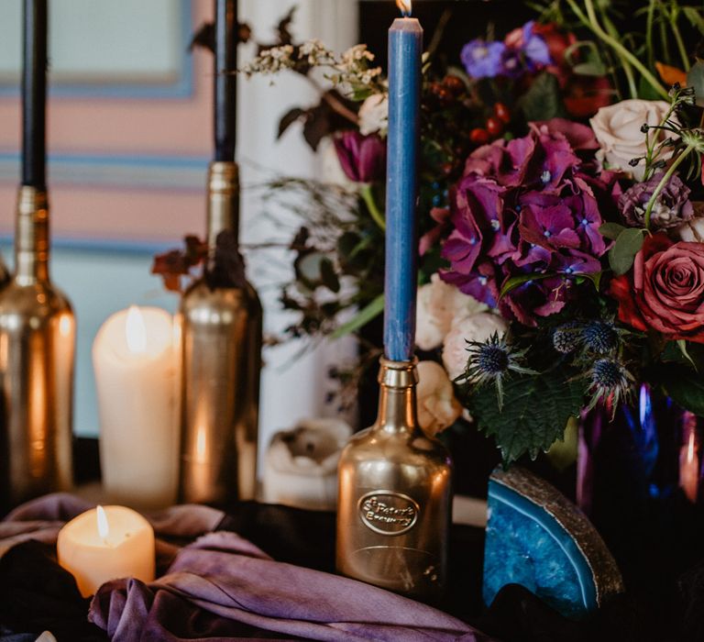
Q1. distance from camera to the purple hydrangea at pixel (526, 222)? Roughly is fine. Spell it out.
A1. Ninety-three centimetres

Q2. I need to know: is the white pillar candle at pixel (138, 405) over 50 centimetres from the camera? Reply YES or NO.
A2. YES

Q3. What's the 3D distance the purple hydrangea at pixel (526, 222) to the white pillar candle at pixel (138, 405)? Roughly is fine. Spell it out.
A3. Forty-six centimetres

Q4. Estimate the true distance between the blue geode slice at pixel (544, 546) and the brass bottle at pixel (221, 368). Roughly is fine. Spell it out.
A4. Thirty-four centimetres

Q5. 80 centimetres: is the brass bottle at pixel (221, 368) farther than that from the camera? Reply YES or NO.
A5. YES

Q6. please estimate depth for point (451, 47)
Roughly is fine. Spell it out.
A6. One hundred forty-seven centimetres

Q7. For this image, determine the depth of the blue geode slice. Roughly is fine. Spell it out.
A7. Ninety-six centimetres

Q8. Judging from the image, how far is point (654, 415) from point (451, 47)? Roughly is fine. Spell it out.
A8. Sixty centimetres

